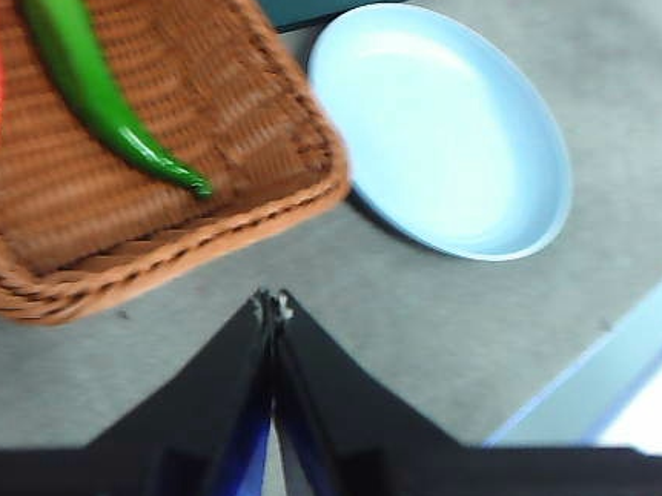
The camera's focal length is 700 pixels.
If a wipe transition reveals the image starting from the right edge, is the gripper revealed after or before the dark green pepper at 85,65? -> before
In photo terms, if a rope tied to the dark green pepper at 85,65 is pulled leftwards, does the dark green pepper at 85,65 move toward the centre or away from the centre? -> away from the centre
